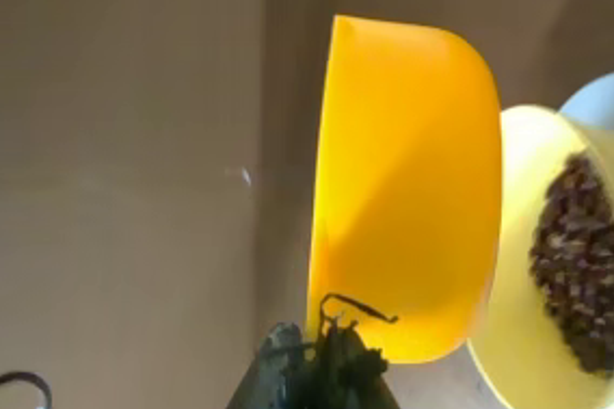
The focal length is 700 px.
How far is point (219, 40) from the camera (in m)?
1.031
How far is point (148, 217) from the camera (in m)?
1.017
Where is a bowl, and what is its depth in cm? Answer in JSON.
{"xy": [548, 388], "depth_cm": 27.8}
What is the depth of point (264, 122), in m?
1.008
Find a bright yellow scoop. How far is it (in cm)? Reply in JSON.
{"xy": [407, 178], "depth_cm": 12.0}
